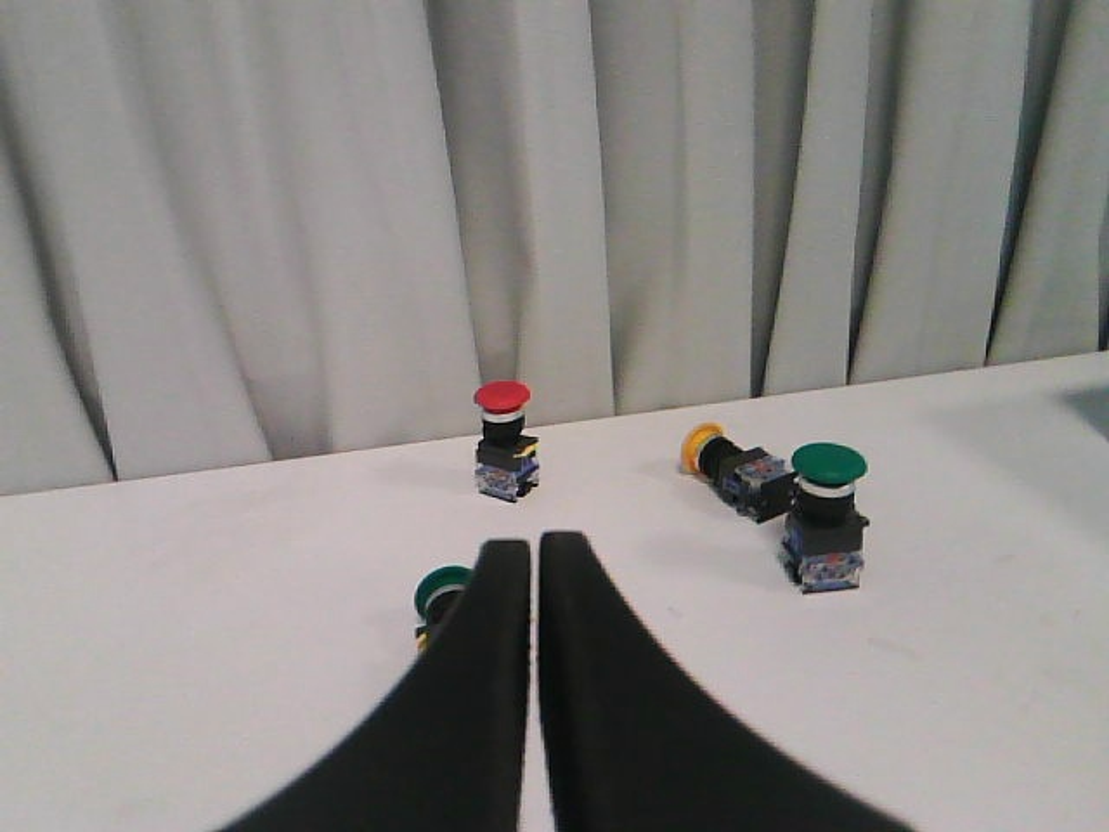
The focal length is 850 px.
Question: If columns are counted from the image's left edge, is the red button near (x=498, y=397)'s column number minus the green-capped button near (x=825, y=463)'s negative or positive?
Answer: negative

Question: With a barrier placed midway between the red button near (x=498, y=397) and the green-capped button near (x=825, y=463), which side of it in the image, left or right, would the arm reach to grab the red button near (x=498, y=397)?
Answer: left

